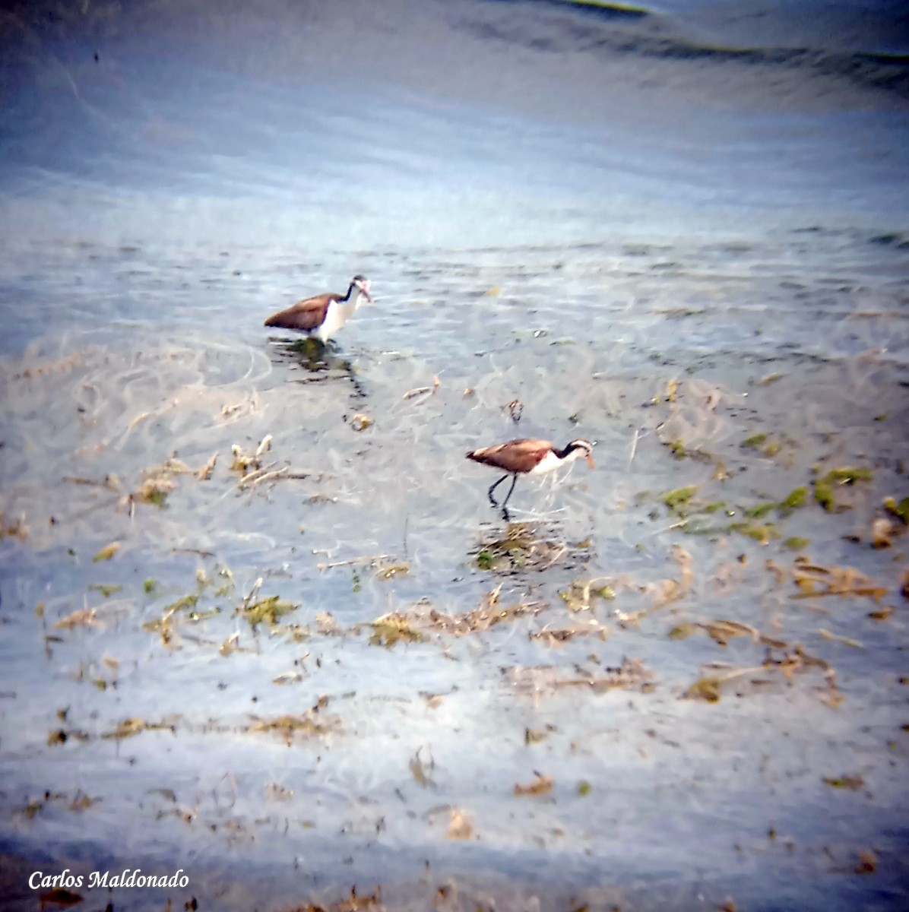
- viewer distance to the jacana bird at (529,460): 1.94 meters
- the spot at (484,301) depth: 2.00 meters
- the spot at (93,429) distance to camera: 1.97 meters
